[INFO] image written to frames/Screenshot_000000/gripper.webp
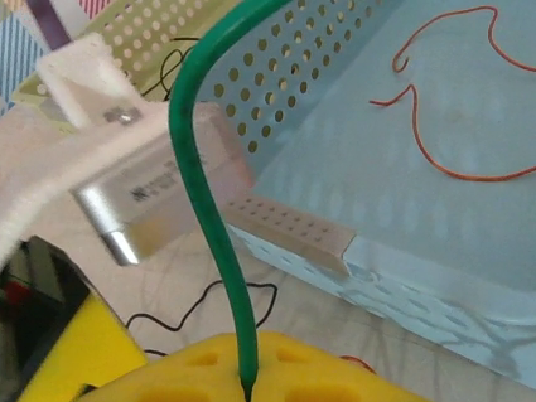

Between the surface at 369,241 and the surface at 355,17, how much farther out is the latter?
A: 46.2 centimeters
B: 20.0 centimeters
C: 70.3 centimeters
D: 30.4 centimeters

B

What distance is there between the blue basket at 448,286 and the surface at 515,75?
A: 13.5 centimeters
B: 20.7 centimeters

B

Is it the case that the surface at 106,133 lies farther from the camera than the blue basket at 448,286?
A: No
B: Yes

A

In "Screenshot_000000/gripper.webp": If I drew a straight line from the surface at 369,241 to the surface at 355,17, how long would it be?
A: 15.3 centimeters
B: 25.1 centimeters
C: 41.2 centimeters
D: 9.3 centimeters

B

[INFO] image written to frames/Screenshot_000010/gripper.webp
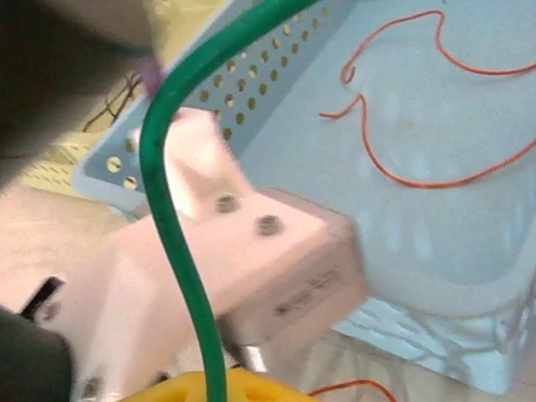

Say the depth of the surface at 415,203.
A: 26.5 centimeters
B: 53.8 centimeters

A

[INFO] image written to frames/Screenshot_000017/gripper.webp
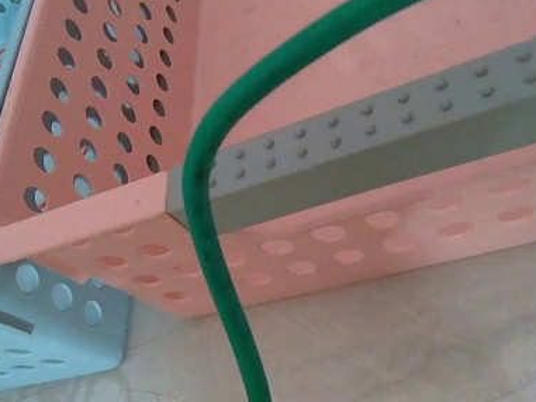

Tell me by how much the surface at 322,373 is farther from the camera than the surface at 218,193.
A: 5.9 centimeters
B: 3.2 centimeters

A

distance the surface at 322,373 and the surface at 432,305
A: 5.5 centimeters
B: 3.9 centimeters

B

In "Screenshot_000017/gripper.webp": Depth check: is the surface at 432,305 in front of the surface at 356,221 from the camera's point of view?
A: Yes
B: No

B

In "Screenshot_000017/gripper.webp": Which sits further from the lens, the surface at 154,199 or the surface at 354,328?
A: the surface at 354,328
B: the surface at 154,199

A

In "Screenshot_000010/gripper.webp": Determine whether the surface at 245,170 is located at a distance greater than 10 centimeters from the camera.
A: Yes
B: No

A

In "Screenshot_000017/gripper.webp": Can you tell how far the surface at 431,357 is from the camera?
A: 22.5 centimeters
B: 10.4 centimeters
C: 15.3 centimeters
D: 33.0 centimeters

C

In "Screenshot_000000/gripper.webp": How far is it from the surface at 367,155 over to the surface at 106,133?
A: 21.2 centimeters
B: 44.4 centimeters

A

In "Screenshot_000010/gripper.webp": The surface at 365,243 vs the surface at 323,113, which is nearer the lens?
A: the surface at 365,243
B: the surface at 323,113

A

